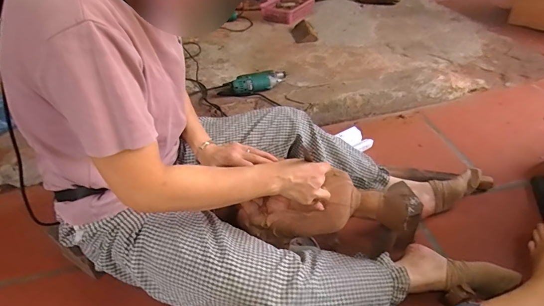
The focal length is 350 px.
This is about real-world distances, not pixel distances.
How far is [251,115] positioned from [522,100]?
985mm

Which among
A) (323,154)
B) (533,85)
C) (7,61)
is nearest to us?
(7,61)

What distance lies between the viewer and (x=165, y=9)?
1.930 feet

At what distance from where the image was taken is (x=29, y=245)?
0.973m

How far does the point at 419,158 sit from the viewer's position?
3.375 feet

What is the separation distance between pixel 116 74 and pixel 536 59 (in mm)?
1651

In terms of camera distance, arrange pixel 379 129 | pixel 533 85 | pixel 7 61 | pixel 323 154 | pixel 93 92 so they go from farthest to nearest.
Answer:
pixel 533 85 → pixel 379 129 → pixel 323 154 → pixel 7 61 → pixel 93 92

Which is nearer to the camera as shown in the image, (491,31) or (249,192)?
(249,192)

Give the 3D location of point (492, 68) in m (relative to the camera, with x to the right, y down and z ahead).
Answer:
(0.892, -0.344, 1.413)

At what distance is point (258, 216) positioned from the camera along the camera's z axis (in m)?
0.700

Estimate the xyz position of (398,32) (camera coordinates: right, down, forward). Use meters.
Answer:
(0.612, -0.580, 1.685)

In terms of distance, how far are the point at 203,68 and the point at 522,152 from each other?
3.864ft

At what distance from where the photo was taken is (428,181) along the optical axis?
0.883m

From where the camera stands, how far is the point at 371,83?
120.4 cm

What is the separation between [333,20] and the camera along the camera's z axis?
179.1cm

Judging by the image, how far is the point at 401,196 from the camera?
64.8cm

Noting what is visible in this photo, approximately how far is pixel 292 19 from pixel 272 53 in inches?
15.95

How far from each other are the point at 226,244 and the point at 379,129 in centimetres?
72.8

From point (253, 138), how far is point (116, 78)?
1.514 feet

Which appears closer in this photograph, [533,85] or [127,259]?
[127,259]

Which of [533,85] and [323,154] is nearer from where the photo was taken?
[323,154]

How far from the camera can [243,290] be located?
1.803ft

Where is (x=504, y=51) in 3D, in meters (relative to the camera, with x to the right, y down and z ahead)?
(1.003, -0.439, 1.505)
